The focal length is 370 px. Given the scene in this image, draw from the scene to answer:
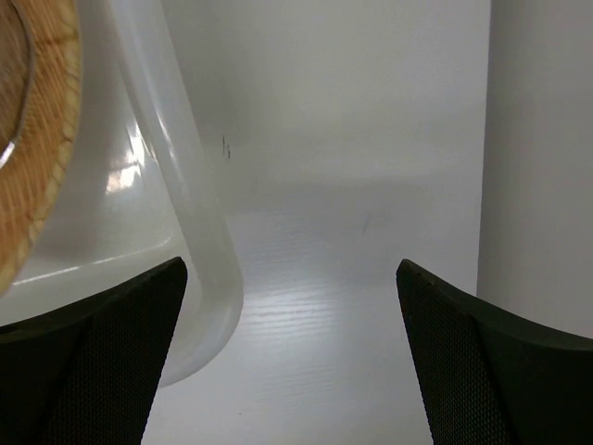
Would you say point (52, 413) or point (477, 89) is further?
point (477, 89)

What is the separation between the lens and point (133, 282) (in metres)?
0.114

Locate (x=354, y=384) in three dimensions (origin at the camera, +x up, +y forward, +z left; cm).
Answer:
(-15.2, 33.6, -4.6)

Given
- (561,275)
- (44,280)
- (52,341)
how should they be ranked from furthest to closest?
(561,275) → (44,280) → (52,341)

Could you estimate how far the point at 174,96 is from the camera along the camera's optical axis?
0.843ft

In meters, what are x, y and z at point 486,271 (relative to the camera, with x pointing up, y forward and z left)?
(-0.050, 0.353, -0.178)

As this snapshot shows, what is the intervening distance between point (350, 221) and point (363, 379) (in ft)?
0.497

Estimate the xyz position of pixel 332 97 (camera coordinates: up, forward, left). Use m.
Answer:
(0.096, 0.286, -0.022)

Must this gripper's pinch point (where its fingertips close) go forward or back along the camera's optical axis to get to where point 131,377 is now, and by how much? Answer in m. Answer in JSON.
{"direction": "back", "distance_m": 0.046}

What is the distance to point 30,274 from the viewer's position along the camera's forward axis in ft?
0.823

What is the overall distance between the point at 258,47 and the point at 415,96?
134mm

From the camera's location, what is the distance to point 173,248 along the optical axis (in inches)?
10.80

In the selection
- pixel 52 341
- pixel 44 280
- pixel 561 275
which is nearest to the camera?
pixel 52 341

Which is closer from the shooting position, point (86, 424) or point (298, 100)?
point (86, 424)

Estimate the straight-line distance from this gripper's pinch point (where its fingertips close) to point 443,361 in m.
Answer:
0.069

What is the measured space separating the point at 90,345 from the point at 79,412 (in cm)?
1.4

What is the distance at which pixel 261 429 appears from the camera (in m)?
0.319

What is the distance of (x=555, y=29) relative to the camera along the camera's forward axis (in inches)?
11.20

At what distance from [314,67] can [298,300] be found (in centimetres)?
18.8

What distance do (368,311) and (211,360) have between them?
0.140 meters

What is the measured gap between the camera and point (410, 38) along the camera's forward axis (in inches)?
11.57

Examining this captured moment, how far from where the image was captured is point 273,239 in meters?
0.293

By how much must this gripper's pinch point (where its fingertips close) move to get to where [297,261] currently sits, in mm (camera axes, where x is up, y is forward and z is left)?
(-16, 152, 0)

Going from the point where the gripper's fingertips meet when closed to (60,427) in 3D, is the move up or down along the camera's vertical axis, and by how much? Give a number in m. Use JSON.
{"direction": "down", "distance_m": 0.024}

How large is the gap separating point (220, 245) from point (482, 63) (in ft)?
0.889

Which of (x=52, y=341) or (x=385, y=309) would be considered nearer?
(x=52, y=341)

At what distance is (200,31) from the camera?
25.4 centimetres
